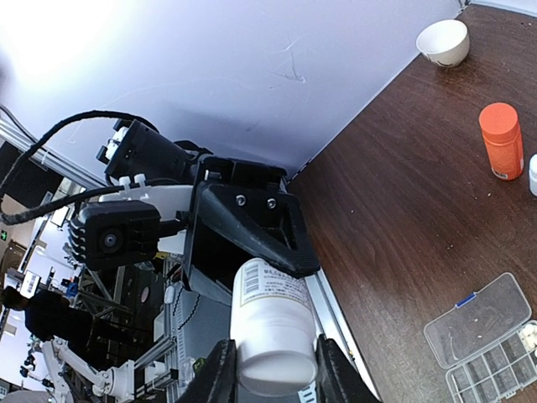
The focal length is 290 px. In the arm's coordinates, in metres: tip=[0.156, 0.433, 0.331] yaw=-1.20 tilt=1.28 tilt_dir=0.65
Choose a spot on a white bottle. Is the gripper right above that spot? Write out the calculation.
White bottle: at (273, 325)
Where the gripper would land: (276, 351)
Gap right in the image ≈ 0.007 m
Gap up in the image ≈ 0.007 m
Image right, in the arm's axes = (cos(yaw), sin(yaw)) = (cos(-1.20), sin(-1.20)) = (0.362, -0.932)
Image up, in the arm's axes = (-sin(yaw), cos(yaw)) = (0.932, 0.362)
Move = gap right * image right + gap up * image up = 0.007 * (0.362, -0.932) + 0.007 * (0.932, 0.362) = (0.009, -0.004) m
Target = tip + move = (0.156, 0.433) + (0.009, -0.004) = (0.165, 0.429) m
Length of the move = sqrt(0.009^2 + (-0.004)^2) = 0.010 m
Lined up (within 0.02 m)? 0.010 < 0.02, so yes
